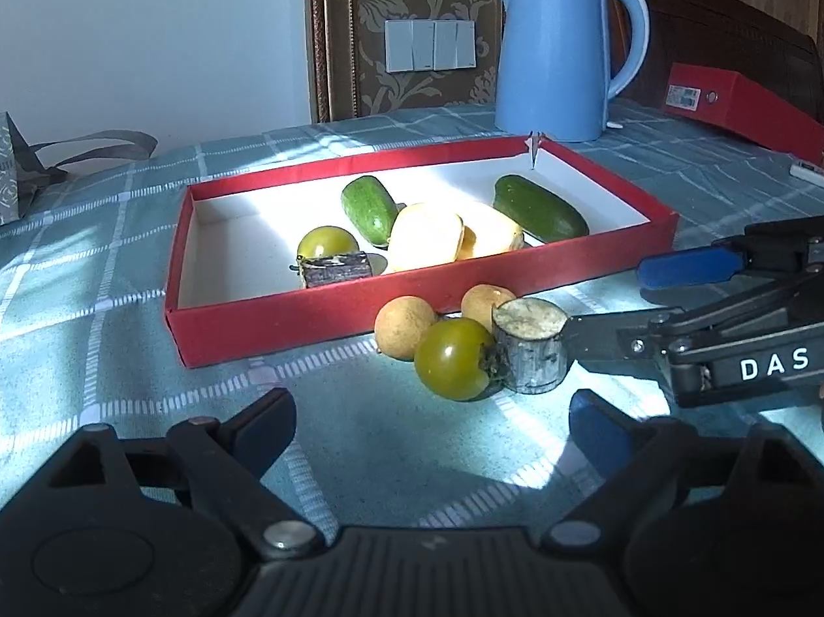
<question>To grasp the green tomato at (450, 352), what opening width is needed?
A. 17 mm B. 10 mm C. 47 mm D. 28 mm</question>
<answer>D</answer>
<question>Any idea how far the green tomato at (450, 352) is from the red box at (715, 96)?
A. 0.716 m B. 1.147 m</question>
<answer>A</answer>
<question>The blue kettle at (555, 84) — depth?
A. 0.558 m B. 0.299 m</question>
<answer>A</answer>
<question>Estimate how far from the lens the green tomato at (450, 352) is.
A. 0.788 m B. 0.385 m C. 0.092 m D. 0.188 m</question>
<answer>D</answer>
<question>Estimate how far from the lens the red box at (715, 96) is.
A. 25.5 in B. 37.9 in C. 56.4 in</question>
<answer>A</answer>
